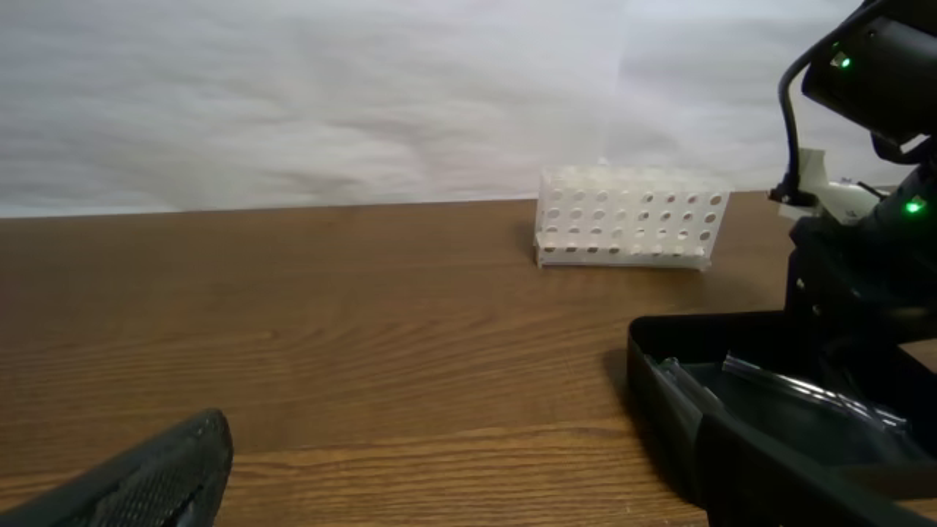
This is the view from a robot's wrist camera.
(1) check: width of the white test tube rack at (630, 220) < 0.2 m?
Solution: Yes.
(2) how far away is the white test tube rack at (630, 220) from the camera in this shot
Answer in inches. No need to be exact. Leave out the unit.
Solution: 19
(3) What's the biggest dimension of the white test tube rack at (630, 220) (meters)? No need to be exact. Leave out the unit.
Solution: 0.19
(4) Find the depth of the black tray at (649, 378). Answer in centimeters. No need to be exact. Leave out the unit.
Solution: 31
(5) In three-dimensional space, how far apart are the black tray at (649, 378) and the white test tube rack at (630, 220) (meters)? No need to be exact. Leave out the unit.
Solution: 0.22
